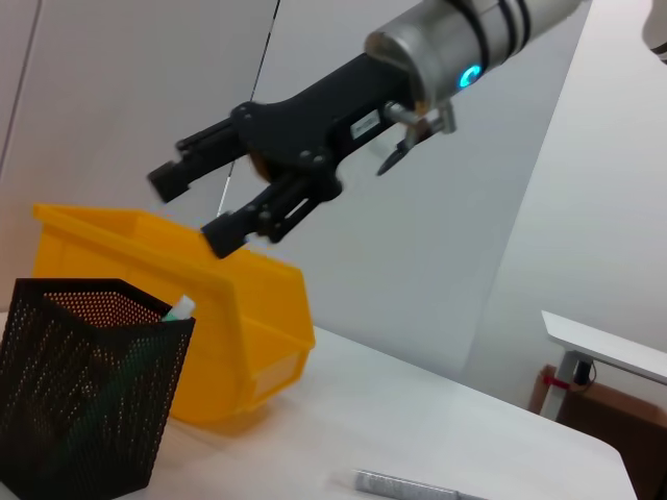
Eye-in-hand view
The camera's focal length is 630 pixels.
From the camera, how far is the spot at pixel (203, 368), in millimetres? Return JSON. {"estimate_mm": 460}
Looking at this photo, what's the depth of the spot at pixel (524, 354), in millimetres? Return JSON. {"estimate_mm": 2505}
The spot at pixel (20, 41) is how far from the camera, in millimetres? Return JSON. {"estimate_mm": 510}
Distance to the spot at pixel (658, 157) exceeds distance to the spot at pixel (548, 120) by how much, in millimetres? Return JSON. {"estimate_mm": 1522}
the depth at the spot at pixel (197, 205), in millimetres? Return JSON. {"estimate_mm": 853}
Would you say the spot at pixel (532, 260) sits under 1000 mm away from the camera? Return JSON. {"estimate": false}
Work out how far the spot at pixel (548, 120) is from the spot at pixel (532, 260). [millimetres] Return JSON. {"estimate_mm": 1747}
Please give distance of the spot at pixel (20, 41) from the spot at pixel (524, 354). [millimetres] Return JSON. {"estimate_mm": 2312}
